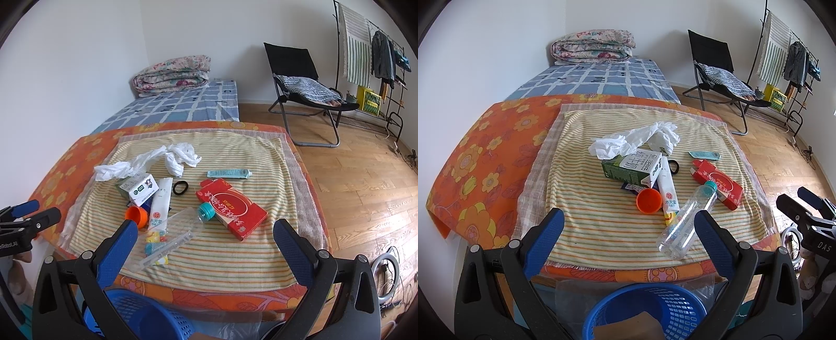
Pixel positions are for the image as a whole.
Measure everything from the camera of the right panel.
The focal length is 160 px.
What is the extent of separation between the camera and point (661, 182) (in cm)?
31.7

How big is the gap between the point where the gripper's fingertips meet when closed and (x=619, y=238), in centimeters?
15.8

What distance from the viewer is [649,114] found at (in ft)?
1.735

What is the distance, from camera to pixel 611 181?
13.06 inches

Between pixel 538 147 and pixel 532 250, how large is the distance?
39.7 centimetres

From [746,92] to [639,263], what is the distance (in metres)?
1.428

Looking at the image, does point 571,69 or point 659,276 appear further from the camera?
point 571,69

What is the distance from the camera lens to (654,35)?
4.274 ft

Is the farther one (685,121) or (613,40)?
(613,40)

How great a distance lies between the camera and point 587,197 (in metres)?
0.301

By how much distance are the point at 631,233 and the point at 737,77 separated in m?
2.192

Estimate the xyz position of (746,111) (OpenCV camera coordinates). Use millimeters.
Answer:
(1328, -607, 1377)

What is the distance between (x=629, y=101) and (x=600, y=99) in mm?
117

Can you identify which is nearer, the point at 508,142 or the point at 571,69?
the point at 508,142

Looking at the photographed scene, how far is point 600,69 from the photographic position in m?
1.014

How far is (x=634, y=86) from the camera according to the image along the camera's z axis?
2.616 feet

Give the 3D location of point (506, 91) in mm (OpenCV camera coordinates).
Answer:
(-732, -446, 685)

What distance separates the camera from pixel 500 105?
0.582 m

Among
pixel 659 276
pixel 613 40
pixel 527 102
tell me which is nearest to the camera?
pixel 659 276

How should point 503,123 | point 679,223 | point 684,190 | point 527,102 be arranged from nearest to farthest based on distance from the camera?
point 679,223 → point 684,190 → point 503,123 → point 527,102

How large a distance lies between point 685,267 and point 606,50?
1.488 metres

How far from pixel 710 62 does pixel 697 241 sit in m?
1.637

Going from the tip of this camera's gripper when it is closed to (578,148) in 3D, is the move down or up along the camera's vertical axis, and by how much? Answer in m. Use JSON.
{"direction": "up", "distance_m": 0.077}

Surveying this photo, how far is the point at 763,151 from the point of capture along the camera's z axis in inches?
41.24

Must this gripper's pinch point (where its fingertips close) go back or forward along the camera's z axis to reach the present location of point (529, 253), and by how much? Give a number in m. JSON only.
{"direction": "back", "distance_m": 0.071}

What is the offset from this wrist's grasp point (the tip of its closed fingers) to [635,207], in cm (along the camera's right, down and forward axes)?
(1.5, 4.4, 16.8)

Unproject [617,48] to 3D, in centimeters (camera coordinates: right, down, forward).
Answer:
(-9.3, -97.6, 109.3)
